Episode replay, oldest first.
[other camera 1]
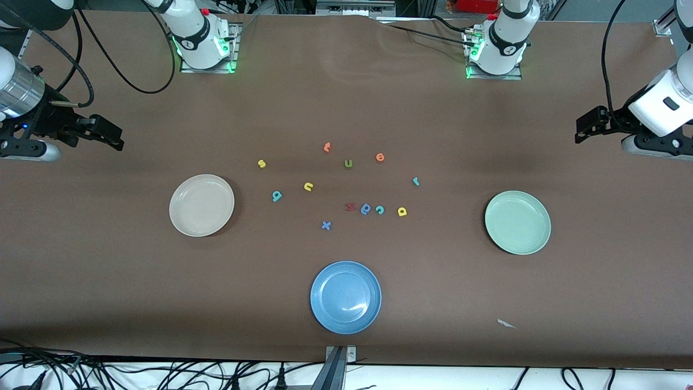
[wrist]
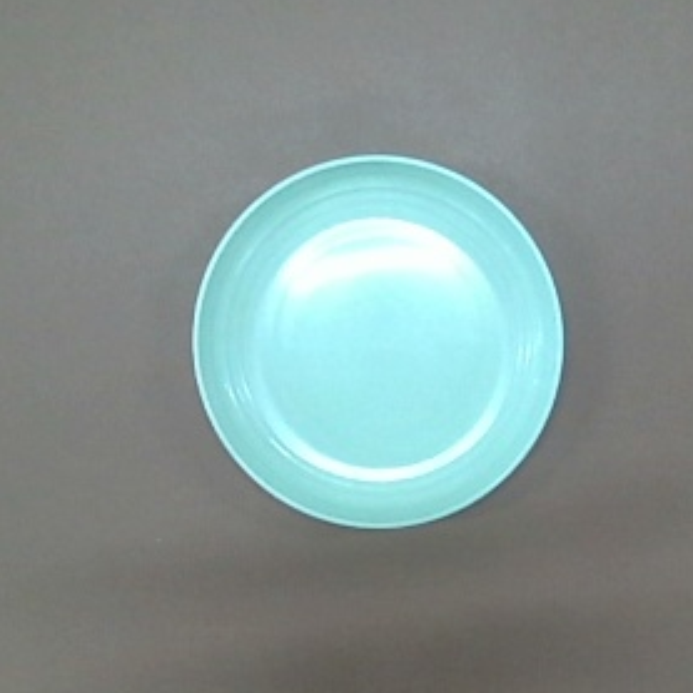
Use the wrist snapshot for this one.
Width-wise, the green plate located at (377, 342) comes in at 0.196 m.
